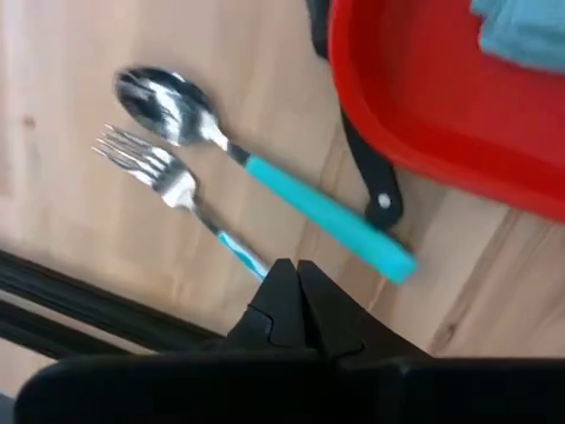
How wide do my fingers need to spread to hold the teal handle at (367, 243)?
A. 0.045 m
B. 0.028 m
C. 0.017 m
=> C
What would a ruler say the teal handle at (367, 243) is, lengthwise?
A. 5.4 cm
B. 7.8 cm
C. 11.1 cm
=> C
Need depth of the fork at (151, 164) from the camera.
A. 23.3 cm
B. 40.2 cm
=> A
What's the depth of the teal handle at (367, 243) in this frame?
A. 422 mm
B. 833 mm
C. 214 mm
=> C
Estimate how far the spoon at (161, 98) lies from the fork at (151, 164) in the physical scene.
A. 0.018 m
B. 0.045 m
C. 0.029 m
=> B
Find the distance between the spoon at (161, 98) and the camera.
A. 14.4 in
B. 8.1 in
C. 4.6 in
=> B
